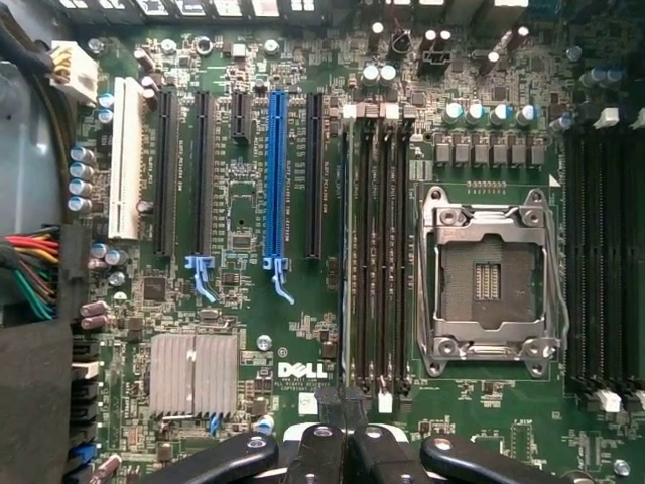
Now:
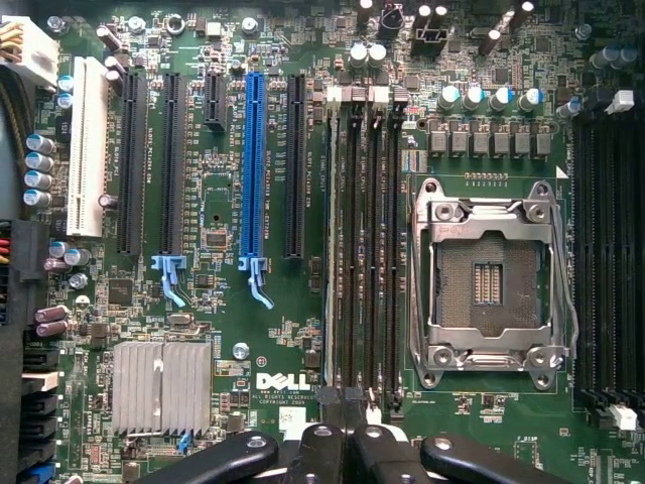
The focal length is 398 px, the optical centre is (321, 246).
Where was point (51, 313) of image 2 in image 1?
[94, 308]
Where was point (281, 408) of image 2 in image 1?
[301, 394]
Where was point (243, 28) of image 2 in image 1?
[265, 50]
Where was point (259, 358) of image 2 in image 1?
[281, 349]
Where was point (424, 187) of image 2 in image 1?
[430, 194]
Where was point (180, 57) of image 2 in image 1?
[208, 76]
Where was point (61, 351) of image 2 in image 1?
[101, 343]
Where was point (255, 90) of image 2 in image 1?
[277, 106]
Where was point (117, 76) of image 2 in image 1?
[153, 94]
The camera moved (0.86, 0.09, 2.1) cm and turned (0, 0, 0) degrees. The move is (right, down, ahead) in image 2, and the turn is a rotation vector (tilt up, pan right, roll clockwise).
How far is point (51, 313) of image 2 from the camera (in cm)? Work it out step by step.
Same point in image 1: (94, 308)
Lens distortion: small
With the camera's turn undone = (94, 308) rotated by (0, 0, 0) degrees = (94, 308)
Disparity in x = 94 - 51 = 43 px
Pixels from centre = 94 - 321 = -227 px
Depth = (focal length × move right - pixels from centre × move ahead) / disparity = (398 × 0.86 - (-227) × 2.1) / 43 = (342.28 - (-476.7)) / 43 = 818.98 / 43 = 19.0 cm
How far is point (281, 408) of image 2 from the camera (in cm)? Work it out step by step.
Same point in image 1: (301, 394)
Lens distortion: small
With the camera's turn undone = (301, 394) rotated by (0, 0, 0) degrees = (301, 394)
Disparity in x = 301 - 281 = 20 px
Pixels from centre = 301 - 321 = -20 px
Depth = (focal length × move right - pixels from centre × move ahead) / disparity = (398 × 0.86 - (-20) × 2.1) / 20 = (342.28 - (-42)) / 20 = 384.28 / 20 = 19.2 cm
